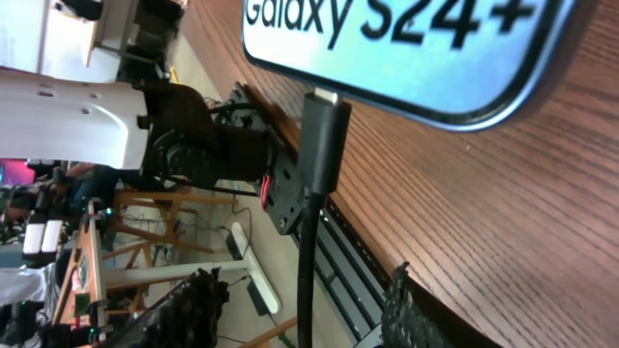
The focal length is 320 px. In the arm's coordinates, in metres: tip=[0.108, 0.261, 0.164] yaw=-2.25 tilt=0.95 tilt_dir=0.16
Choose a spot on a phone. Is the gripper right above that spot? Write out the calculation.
Phone: pixel (452, 62)
Spot straight below the gripper: (490, 249)
Gap right in the picture ≈ 0.058 m (as if seen from straight overhead; perspective puts the point's pixel left of the landing spot)
Gap up in the picture ≈ 0.040 m
Picture right, in the arm's axes = (cos(yaw), sin(yaw)) = (cos(-2.25), sin(-2.25)) = (-0.628, -0.778)
Picture up, in the arm's axes = (-sin(yaw), cos(yaw)) = (0.778, -0.628)
Move = gap right × picture right + gap up × picture up = 0.058 × (-0.628, -0.778) + 0.040 × (0.778, -0.628) = (-0.005, -0.070) m
Goal = tip + move = (0.108, 0.261) + (-0.005, -0.070) = (0.103, 0.191) m
Distance to move = √((-0.005)² + (-0.070)²) = 0.070 m
Lined up (within 0.02 m)? 0.070 ≥ 0.02, so no
